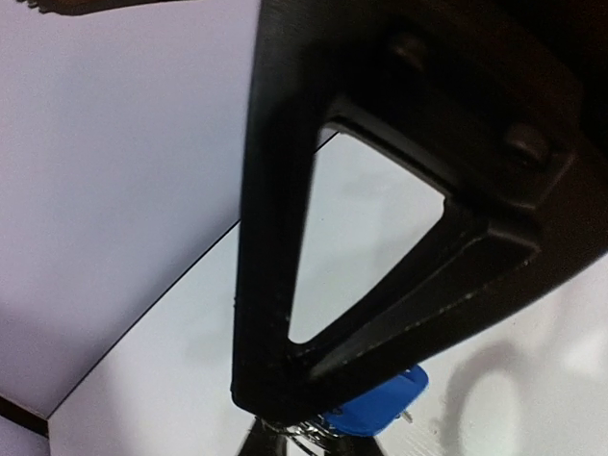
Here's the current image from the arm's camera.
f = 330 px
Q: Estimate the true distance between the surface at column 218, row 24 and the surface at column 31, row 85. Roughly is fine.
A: 346 millimeters
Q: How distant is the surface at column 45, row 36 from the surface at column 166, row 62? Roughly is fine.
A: 222 millimeters
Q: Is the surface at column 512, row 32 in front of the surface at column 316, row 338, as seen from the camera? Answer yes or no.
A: Yes
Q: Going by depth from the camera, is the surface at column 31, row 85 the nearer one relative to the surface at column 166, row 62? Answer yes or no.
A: Yes
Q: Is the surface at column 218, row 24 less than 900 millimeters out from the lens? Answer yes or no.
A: Yes
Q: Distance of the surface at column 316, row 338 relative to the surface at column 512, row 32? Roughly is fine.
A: 70 millimeters
